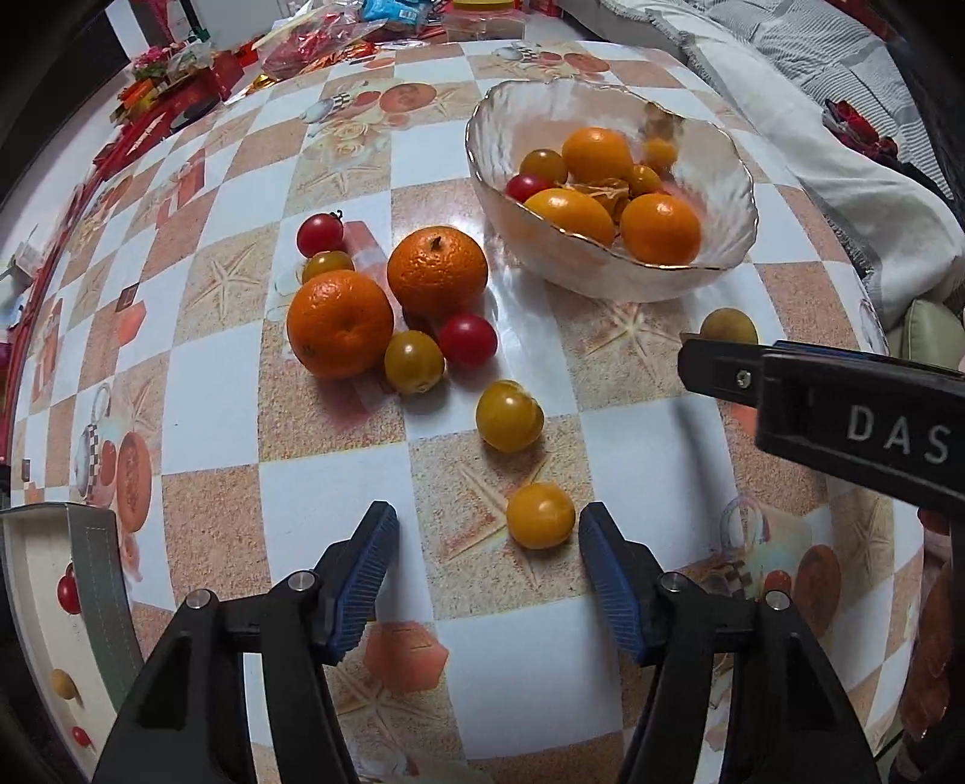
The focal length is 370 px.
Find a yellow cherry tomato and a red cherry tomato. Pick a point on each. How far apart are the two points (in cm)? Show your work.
Yellow cherry tomato: at (541, 512), depth ≈ 10.6 cm
Red cherry tomato: at (467, 338), depth ≈ 12.2 cm
Gap across the image ≈ 5.9 cm
Depth gap = 12.2 - 10.6 = 1.6 cm
Straight-line distance = sqrt(gap across the image^2 + depth gap^2) = sqrt(5.9^2 + 1.6^2) = 6.1 cm
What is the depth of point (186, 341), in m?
0.141
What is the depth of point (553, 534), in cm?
10.7
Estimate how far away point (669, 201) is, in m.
0.119
